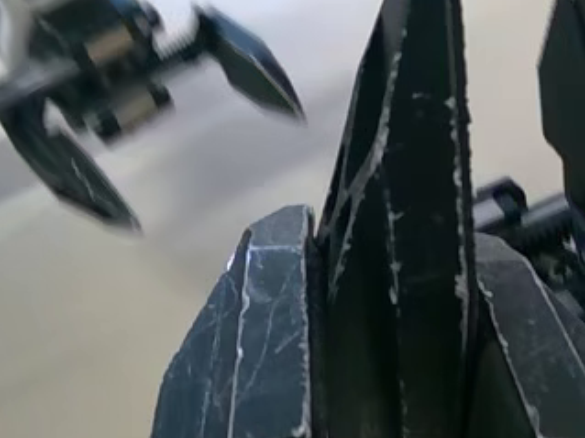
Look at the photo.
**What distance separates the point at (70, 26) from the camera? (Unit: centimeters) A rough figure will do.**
29 cm

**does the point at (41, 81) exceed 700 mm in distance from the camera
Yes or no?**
no

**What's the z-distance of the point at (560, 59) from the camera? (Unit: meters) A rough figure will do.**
0.16 m

